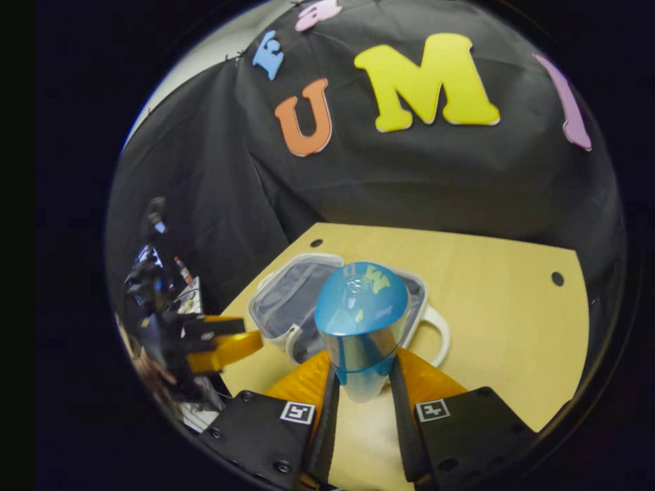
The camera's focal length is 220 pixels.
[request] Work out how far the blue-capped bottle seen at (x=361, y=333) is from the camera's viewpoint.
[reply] 6.9 cm
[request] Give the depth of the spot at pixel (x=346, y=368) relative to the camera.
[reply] 8.6 cm
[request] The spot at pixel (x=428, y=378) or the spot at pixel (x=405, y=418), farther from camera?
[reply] the spot at pixel (x=428, y=378)
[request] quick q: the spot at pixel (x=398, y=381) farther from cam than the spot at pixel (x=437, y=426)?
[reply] yes
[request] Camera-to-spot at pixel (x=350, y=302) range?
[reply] 7.8 cm
